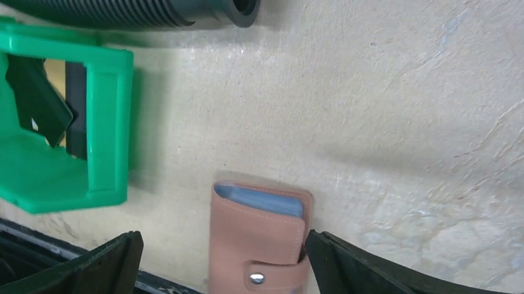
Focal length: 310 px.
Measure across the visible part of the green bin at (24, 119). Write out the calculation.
Physical size ≈ 12.3 cm
Edge pixels: (21, 207), (29, 26)
Size in the image = √((29 - 21)² + (207 - 26)²) = 181 px
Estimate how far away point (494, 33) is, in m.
0.15
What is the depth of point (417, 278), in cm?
8.3
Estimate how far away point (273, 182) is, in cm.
22.4
